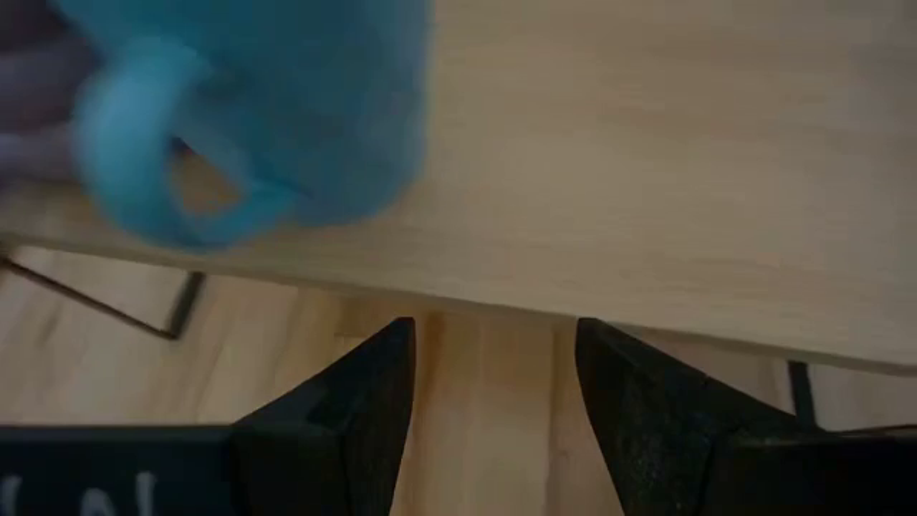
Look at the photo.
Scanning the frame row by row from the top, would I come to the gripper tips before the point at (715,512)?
Yes.
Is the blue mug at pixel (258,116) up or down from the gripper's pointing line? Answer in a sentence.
For pointing at the blue mug at pixel (258,116), the required vertical shift in gripper coordinates is up.
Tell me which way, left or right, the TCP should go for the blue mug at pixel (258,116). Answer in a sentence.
Relative to the end effector, the blue mug at pixel (258,116) falls on the left.
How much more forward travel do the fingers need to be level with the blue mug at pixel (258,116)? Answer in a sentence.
The approach depth from the fingertips to the blue mug at pixel (258,116) is about 0.5 in.
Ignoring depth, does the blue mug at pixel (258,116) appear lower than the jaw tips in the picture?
No.
